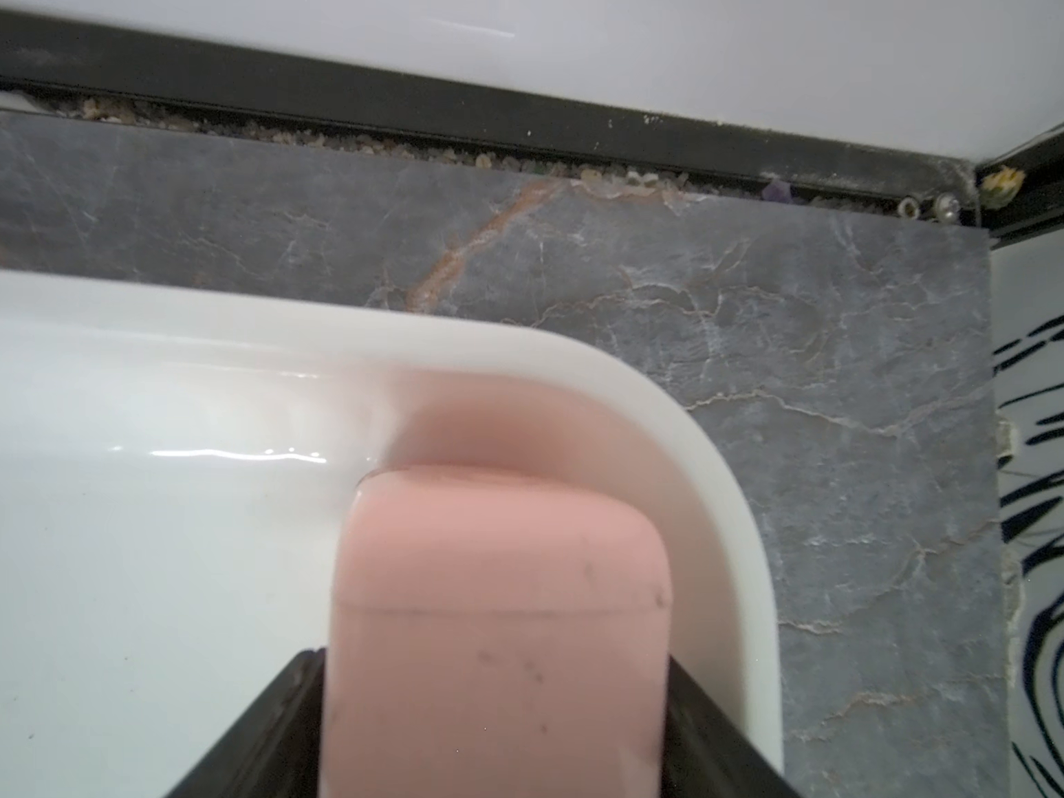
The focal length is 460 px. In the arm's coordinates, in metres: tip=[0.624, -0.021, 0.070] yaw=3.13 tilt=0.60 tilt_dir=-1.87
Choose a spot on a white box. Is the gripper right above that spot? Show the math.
White box: pixel (736, 571)
Going straight down, the gripper lands at: (486, 672)
Error right in the picture ~ 0.040 m
Error up in the picture ~ 0.023 m
Picture right, in the arm's axes = (cos(yaw), sin(yaw)) = (cos(3.13), sin(3.13)) = (-1.000, 0.012)
Picture up, in the arm's axes = (-sin(yaw), cos(yaw)) = (-0.012, -1.000)
Move = error right * picture right + error up * picture up = 0.040 * (-1.000, 0.012) + 0.023 * (-0.012, -1.000) = (-0.040, -0.023) m
Goal = tip + move = (0.624, -0.021) + (-0.040, -0.023) = (0.584, -0.044) m
Length of the move = sqrt((-0.040)**2 + (-0.023)**2) = 0.046 m
Lined up (within 0.02 m)? 0.046 >= 0.02, so no
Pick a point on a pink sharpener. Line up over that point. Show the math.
Pink sharpener: pixel (501, 629)
Going straight down, the gripper lands at: (486, 672)
Error right in the picture ~ -0.004 m
Error up in the picture ~ 0.019 m
Picture right, in the arm's axes = (cos(yaw), sin(yaw)) = (cos(3.13), sin(3.13)) = (-1.000, 0.012)
Picture up, in the arm's axes = (-sin(yaw), cos(yaw)) = (-0.012, -1.000)
Move = error right * picture right + error up * picture up = -0.004 * (-1.000, 0.012) + 0.019 * (-0.012, -1.000) = (0.004, -0.019) m
Goal = tip + move = (0.624, -0.021) + (0.004, -0.019) = (0.628, -0.040) m
Length of the move = sqrt(0.004**2 + (-0.019)**2) = 0.019 m
Lined up already (within 0.02 m)? 0.019 < 0.02, so yes
